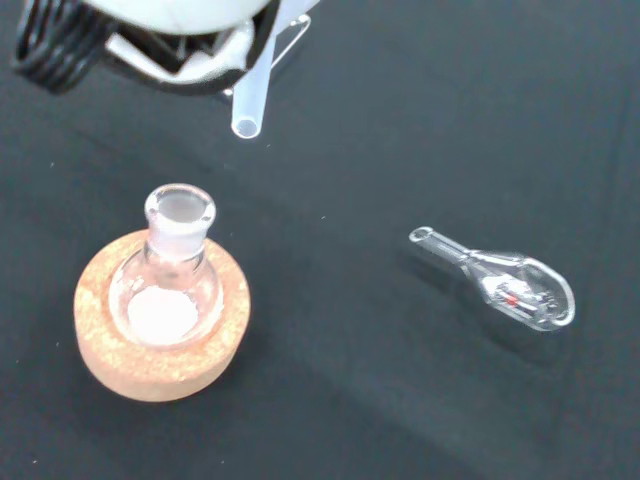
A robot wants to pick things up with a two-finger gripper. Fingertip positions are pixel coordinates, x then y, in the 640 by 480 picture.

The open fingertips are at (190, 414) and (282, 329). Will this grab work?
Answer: No

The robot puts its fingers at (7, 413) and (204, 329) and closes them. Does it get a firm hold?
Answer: No

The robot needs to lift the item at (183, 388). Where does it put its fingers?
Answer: [[60, 310], [264, 241]]

